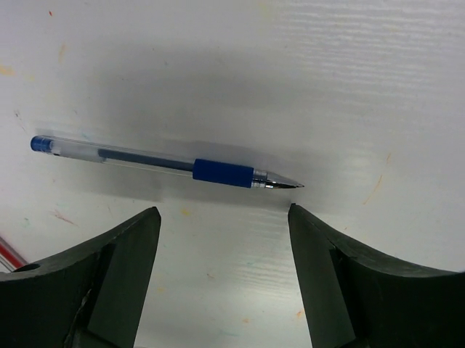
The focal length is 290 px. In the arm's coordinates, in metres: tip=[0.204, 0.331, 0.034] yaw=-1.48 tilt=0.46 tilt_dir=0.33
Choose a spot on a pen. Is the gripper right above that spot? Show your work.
Pen: pixel (202, 170)
Spot straight below the gripper: (225, 206)
Error right in the image ≈ -0.010 m
Error up in the image ≈ 0.023 m
Image right, in the arm's axes = (cos(yaw), sin(yaw)) = (cos(-1.48), sin(-1.48)) = (0.091, -0.996)
Image up, in the arm's axes = (-sin(yaw), cos(yaw)) = (0.996, 0.091)
Move = error right * image right + error up * image up = -0.010 * (0.091, -0.996) + 0.023 * (0.996, 0.091) = (0.022, 0.012) m
Target = tip + move = (0.204, 0.331) + (0.022, 0.012) = (0.226, 0.343) m
Distance to move = sqrt(0.022^2 + 0.012^2) = 0.025 m
Lined up (within 0.02 m)? 0.025 >= 0.02, so no
